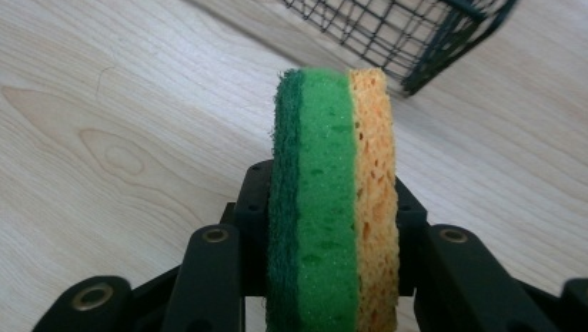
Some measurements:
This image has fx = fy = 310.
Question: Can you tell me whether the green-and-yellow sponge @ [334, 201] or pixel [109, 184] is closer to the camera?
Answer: green-and-yellow sponge @ [334, 201]

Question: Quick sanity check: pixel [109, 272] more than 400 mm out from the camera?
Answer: No.

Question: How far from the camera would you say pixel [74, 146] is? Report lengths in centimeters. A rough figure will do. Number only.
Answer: 18

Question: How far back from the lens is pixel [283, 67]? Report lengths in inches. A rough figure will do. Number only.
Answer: 7

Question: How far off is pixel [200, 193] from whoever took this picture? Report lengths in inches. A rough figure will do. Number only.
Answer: 7

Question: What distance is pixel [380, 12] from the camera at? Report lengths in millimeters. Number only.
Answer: 178

